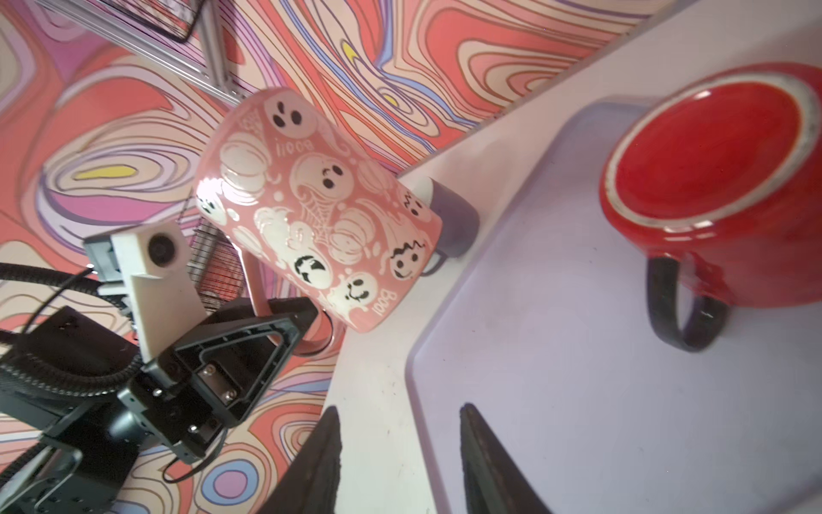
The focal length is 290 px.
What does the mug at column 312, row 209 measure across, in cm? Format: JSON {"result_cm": 12}
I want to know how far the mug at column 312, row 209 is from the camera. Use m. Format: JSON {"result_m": 0.15}
